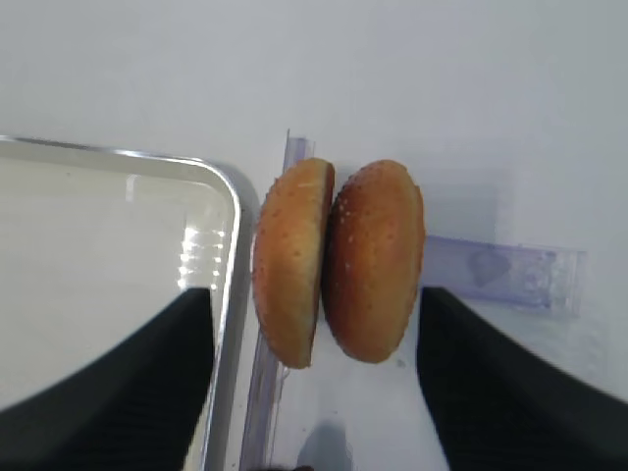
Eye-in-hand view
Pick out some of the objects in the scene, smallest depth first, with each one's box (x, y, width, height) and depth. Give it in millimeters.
orange bread bun: [252, 158, 83, 210], 177 mm
orange bread bun: [322, 160, 104, 203], 191 mm
clear plastic strip: [421, 236, 165, 79], 282 mm
clear plastic strip: [239, 131, 75, 340], 283 mm
metal tray: [0, 136, 241, 335], 286 mm

